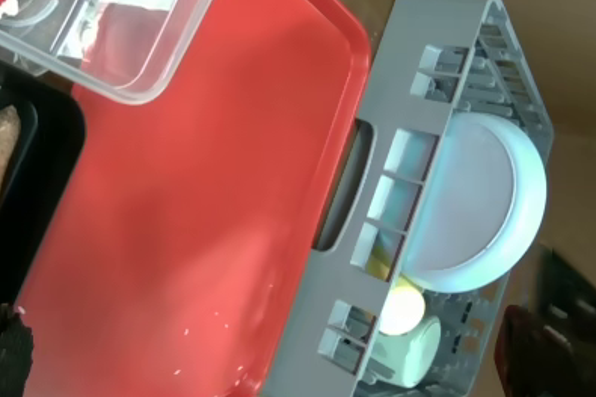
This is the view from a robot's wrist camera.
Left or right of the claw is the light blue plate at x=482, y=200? right
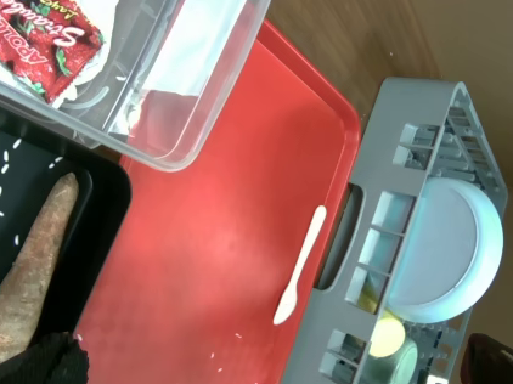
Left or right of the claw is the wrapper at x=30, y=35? left
